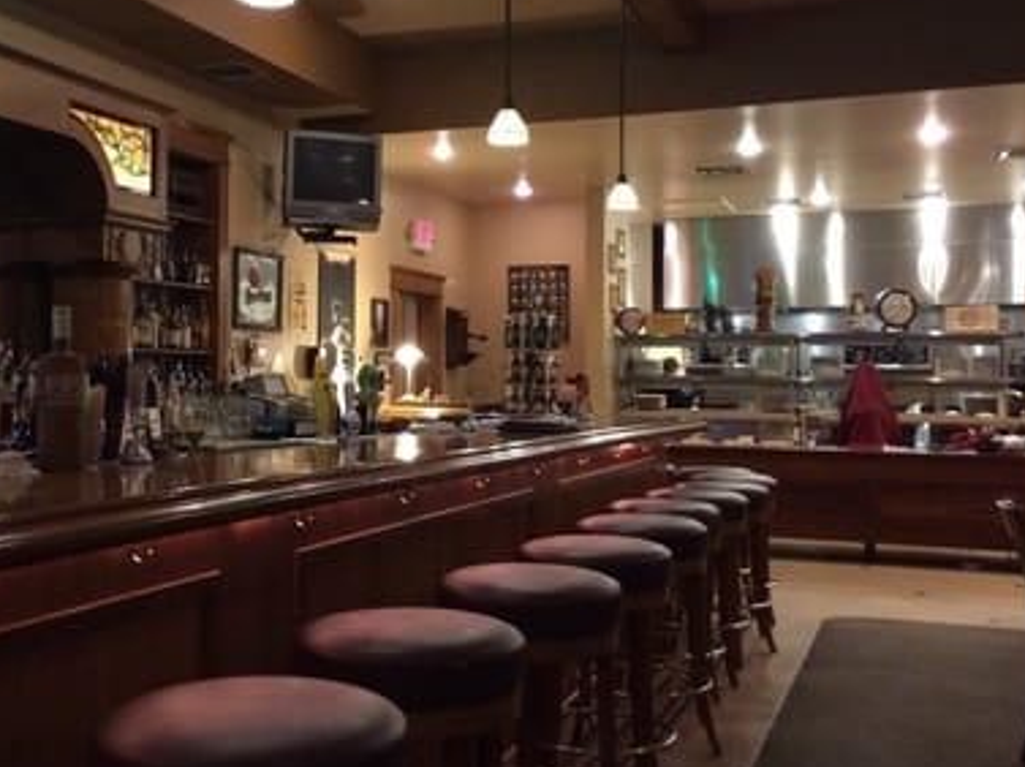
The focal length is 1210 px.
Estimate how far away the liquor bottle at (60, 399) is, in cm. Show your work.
Endpoints: (61, 305), (59, 471)
Real span: about 35.9 cm
Apparent span = sqrt((61 - 59)^2 + (471 - 305)^2) = 166 px
Distance = focal length * real span / apparent span = 1210 * 35.9 / 166 = 261.7 cm
